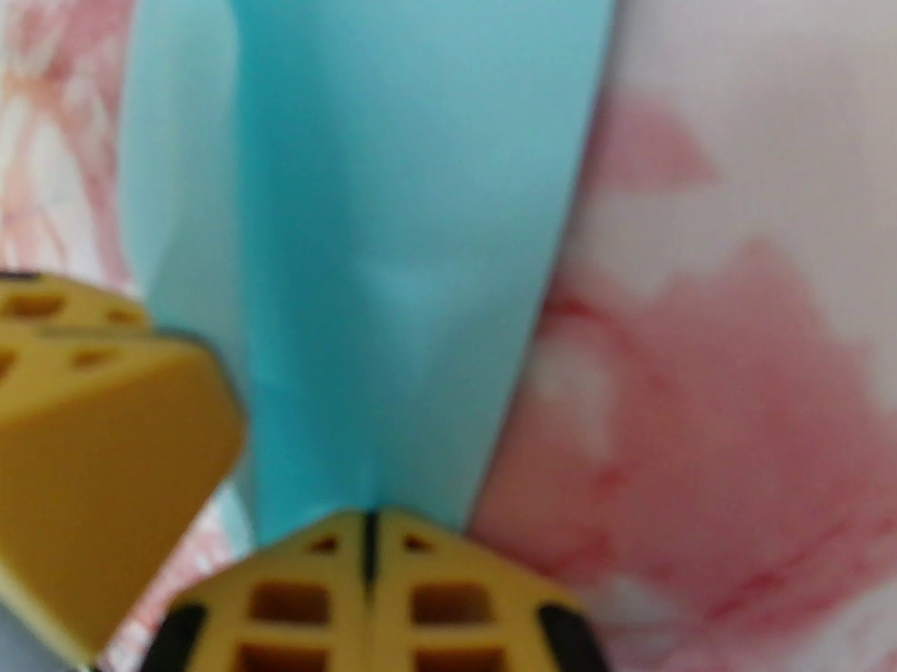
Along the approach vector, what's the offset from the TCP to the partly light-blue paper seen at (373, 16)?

Roughly 1.8 cm.

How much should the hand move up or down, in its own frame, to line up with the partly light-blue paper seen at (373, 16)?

7.8 cm up.

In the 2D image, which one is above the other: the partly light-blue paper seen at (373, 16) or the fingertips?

The partly light-blue paper seen at (373, 16).

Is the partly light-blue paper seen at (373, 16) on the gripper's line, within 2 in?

no

